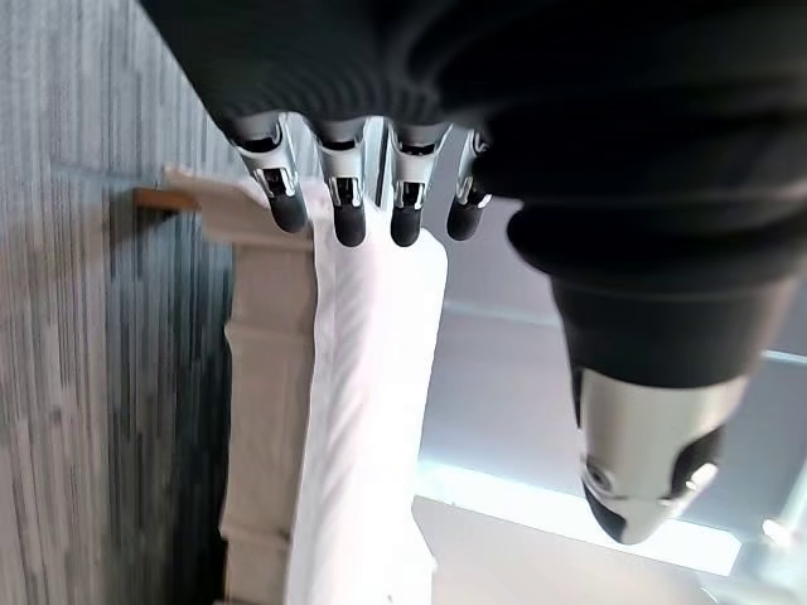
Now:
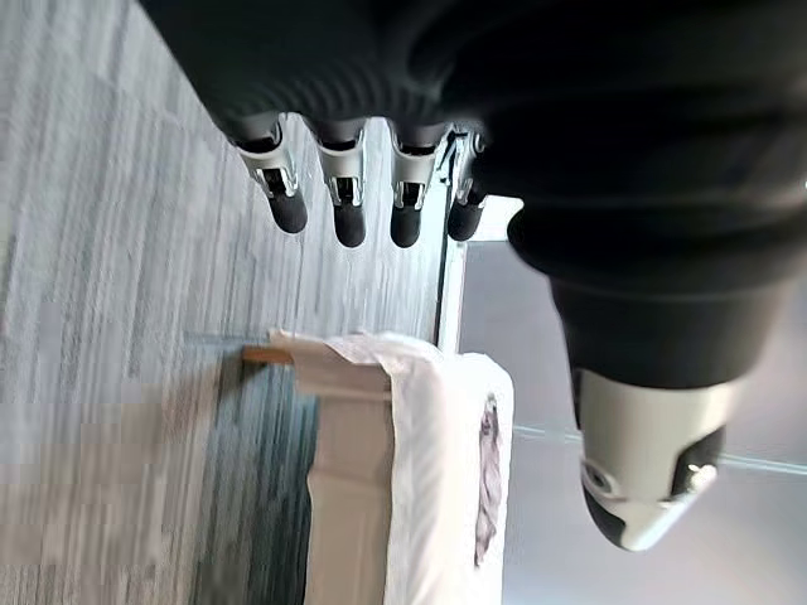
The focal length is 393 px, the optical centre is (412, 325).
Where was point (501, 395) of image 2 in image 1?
[432, 257]
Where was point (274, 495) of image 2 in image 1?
[197, 355]
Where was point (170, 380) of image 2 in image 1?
[41, 213]
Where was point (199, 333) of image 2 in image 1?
[72, 161]
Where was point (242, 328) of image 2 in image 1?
[132, 164]
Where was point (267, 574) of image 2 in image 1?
[197, 425]
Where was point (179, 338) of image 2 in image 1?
[44, 164]
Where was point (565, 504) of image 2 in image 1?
[487, 370]
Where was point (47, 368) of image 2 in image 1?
out of view
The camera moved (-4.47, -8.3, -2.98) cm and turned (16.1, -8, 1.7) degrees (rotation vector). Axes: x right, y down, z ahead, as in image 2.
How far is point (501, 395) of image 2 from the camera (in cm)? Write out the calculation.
Same point in image 1: (432, 257)
Lens distortion: small
With the camera's turn undone = (432, 257) rotated by (-16.1, 8, -1.7) degrees = (487, 367)
Parallax in y = 367 - 395 = -28 px
Pixels from centre = 367 - 325 = 42 px
Depth = (focal length * move down - pixels from centre * move ahead) / parallax = (393 * (-8.3) - 42 * (-2.98)) / (-28) = (-3261.9 - (-125.16)) / (-28) = -3136.74 / (-28) = 112.0 cm
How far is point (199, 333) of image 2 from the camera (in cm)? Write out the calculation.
Same point in image 1: (72, 161)
Lens distortion: small
With the camera's turn undone = (72, 161) rotated by (-16.1, 8, -1.7) degrees = (173, 297)
Parallax in y = 297 - 333 = -36 px
Pixels from centre = 297 - 325 = -28 px
Depth = (focal length * move down - pixels from centre * move ahead) / parallax = (393 * (-8.3) - (-28) * (-2.98)) / (-36) = (-3261.9 - 83.44) / (-36) = -3345.34 / (-36) = 92.9 cm
